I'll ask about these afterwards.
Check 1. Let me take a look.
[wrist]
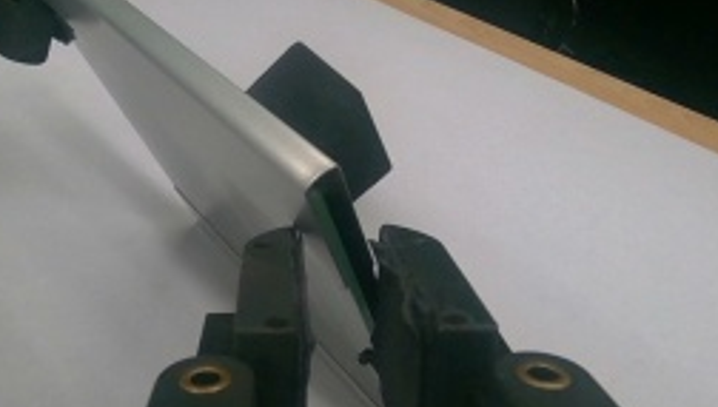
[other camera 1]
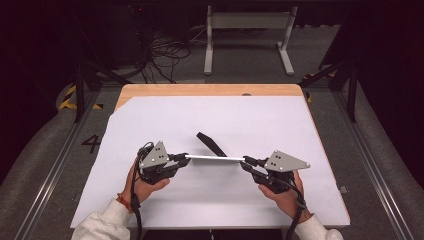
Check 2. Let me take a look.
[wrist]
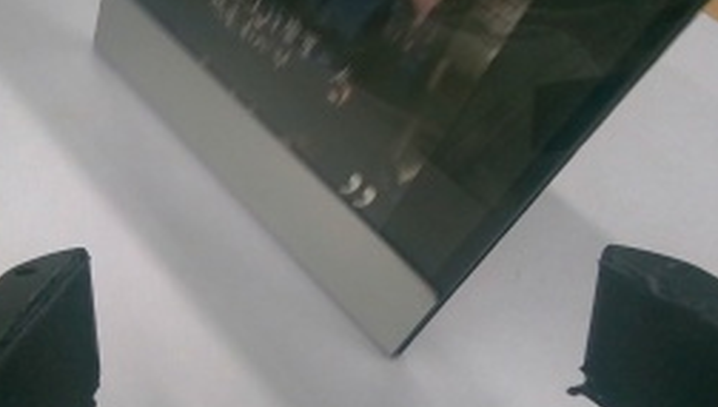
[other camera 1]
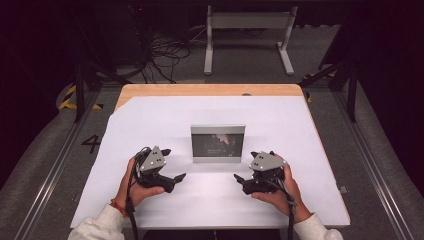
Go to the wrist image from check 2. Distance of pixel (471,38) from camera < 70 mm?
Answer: No
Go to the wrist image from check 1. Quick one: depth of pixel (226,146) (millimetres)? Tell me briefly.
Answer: Pixel (226,146) sits 112 mm from the camera.
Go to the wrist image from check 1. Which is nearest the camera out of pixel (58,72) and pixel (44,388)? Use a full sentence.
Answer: The nearer to the camera, of pixel (58,72) and pixel (44,388), is pixel (44,388).
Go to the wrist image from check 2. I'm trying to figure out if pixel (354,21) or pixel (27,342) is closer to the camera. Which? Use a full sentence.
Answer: From the camera's viewpoint, the closer of pixel (354,21) and pixel (27,342) is pixel (27,342).
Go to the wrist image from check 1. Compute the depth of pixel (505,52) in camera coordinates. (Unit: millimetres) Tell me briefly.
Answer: The photo places pixel (505,52) at a depth of 530 mm.
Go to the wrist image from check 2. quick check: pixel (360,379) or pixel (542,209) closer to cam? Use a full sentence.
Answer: Between pixel (360,379) and pixel (542,209), the one that comes first in depth is pixel (360,379).
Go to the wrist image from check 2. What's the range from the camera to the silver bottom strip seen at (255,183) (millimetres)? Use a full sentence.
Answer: Measured from the camera, the silver bottom strip seen at (255,183) is 196 mm away.
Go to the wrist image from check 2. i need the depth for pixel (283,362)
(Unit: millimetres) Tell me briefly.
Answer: In camera coordinates, pixel (283,362) has a depth of 172 mm.
